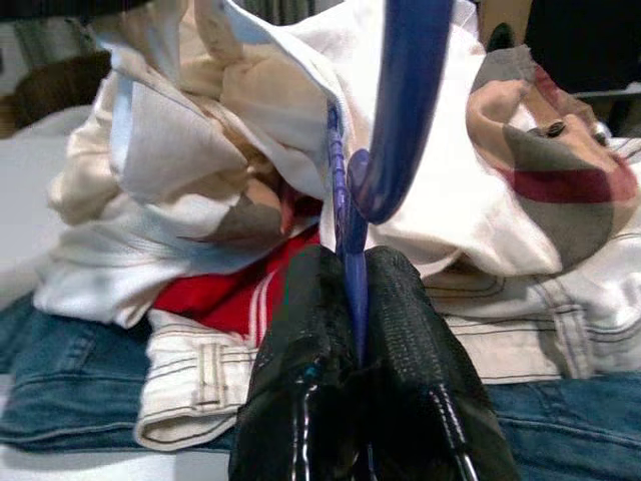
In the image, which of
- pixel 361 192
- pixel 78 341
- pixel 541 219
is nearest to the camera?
pixel 361 192

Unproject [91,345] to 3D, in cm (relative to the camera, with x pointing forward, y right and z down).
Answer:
(24.1, -13.9, 6.4)

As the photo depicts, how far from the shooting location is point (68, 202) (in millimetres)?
311

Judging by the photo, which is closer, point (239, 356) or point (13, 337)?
point (239, 356)

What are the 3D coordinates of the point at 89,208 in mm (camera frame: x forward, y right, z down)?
(315, -183, -23)

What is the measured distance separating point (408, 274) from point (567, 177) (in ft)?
0.539

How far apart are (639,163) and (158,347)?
0.337 m

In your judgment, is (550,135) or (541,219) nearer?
(541,219)

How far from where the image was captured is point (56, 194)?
0.310 m

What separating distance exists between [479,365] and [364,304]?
0.164 metres

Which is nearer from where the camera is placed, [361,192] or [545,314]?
[361,192]

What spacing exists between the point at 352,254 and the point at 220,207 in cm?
14.8

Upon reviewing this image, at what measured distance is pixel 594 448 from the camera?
170 mm

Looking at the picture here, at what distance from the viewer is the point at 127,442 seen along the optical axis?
0.207 meters

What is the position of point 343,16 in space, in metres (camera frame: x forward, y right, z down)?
(0.257, 0.013, -0.143)

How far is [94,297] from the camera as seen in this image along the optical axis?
24.1cm

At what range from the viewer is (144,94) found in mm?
176

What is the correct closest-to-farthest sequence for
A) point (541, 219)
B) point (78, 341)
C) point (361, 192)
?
point (361, 192)
point (541, 219)
point (78, 341)

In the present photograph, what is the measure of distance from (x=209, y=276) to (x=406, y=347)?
20.1cm

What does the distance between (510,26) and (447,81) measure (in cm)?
77.6

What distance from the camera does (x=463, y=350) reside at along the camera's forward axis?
6.4 centimetres

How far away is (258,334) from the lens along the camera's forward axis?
0.215 meters

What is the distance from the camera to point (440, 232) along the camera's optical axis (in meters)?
0.189
